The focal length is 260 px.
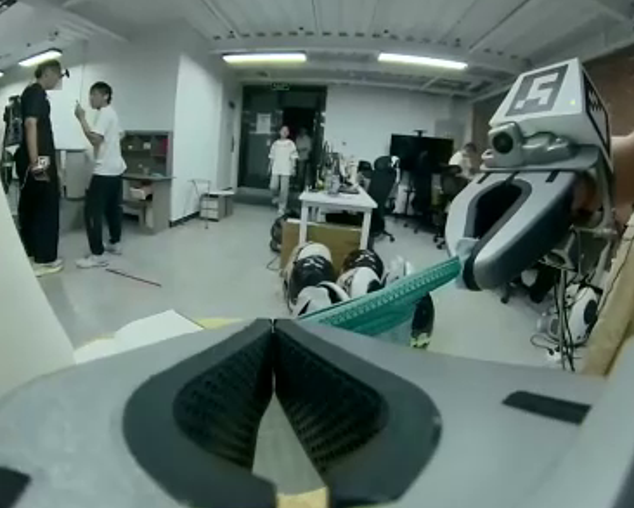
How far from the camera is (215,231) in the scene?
3390 mm

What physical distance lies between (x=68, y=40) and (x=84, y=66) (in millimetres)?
628

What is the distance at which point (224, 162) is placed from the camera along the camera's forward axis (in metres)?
4.408

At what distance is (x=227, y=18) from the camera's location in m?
2.385

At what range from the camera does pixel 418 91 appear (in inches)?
173.96

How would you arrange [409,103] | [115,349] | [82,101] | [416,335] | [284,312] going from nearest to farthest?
[115,349] < [416,335] < [284,312] < [82,101] < [409,103]

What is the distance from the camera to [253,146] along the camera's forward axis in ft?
15.308

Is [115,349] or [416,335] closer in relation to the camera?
[115,349]

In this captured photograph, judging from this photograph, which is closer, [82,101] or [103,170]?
[103,170]

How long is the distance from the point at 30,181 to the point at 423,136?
5862 mm

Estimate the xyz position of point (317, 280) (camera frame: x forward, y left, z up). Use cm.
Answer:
(176.0, -0.7, -17.2)

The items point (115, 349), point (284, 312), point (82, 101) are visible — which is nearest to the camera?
point (115, 349)

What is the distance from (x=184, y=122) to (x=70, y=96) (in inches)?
87.03

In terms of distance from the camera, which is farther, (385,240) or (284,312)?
(385,240)

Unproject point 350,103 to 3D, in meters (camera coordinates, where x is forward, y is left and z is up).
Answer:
(4.439, -0.726, 2.804)

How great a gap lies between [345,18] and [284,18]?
0.803 meters

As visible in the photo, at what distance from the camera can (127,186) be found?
291.2cm

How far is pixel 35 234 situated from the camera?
4.751 ft

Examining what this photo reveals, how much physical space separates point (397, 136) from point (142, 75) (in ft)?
14.902

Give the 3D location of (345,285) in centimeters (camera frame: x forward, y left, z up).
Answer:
(174.8, -18.5, -20.4)

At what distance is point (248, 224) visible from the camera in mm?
3924

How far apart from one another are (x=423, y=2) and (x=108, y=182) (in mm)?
3776

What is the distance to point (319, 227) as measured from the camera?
90.11 inches
